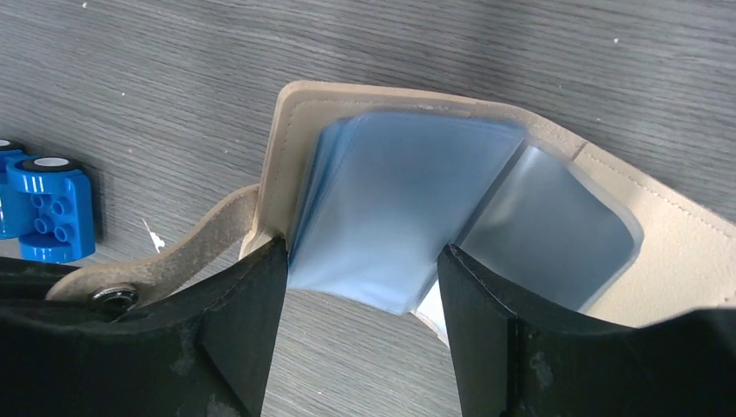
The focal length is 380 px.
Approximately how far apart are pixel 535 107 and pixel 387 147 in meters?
0.057

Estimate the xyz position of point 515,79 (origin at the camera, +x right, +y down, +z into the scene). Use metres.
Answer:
(0.054, -0.048, 0.138)

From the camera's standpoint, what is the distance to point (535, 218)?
0.151m

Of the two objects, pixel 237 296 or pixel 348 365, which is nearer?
pixel 237 296

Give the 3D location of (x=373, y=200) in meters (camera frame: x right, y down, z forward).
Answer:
(0.001, -0.004, 0.148)

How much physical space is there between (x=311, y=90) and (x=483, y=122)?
0.064m

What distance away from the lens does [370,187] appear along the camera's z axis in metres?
0.146

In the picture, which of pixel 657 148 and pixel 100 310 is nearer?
pixel 100 310

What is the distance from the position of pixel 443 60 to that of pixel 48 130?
23.5 centimetres

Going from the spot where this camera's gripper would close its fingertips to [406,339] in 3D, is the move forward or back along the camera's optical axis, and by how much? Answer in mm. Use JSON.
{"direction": "forward", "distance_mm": 36}

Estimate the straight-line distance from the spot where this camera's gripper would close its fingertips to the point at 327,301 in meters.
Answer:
0.057

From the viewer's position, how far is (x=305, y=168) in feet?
0.463

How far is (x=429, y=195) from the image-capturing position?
14.8 centimetres

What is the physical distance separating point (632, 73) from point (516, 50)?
0.039 metres

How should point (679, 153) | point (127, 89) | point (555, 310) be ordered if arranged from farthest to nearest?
point (127, 89) → point (679, 153) → point (555, 310)

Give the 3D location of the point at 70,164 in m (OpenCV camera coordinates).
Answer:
(-0.171, -0.026, 0.212)

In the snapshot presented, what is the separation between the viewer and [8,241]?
26.7 centimetres

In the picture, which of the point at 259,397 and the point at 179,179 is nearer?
the point at 259,397

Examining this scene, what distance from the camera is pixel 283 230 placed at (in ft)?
0.481

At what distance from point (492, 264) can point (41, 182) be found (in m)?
0.234

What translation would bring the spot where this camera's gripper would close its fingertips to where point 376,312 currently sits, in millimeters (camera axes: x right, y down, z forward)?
(6, 34, 37)

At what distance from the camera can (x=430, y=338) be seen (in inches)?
7.11

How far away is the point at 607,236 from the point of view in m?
0.146

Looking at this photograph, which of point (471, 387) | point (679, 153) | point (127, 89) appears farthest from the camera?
point (127, 89)

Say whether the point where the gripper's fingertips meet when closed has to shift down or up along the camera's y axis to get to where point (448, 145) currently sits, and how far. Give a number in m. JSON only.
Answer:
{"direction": "up", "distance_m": 0.041}

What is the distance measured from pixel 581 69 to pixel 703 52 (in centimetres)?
3.4

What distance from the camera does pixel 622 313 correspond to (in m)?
0.156
